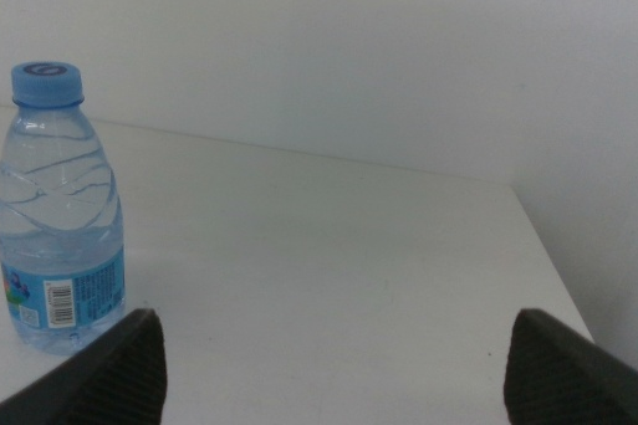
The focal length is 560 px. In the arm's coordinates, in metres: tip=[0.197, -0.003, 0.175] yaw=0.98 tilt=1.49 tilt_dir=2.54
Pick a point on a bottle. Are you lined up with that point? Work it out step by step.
Bottle: pixel (56, 200)
Where the gripper would land, going straight down: below the picture
Offset right in the picture ≈ -0.129 m
Offset up in the picture ≈ 0.167 m
Picture right, in the arm's axes = (cos(yaw), sin(yaw)) = (cos(0.98), sin(0.98)) = (0.557, 0.830)
Picture up, in the arm's axes = (-sin(yaw), cos(yaw)) = (-0.830, 0.557)
Move = offset right × picture right + offset up × picture up = -0.129 × (0.557, 0.830) + 0.167 × (-0.830, 0.557) = (-0.210, -0.014) m
Target = tip + move = (0.197, -0.003) + (-0.210, -0.014) = (-0.013, -0.017) m
Length of the move = √((-0.210)² + (-0.014)²) = 0.210 m
Lined up (within 0.02 m)? 0.210 ≥ 0.02, so no
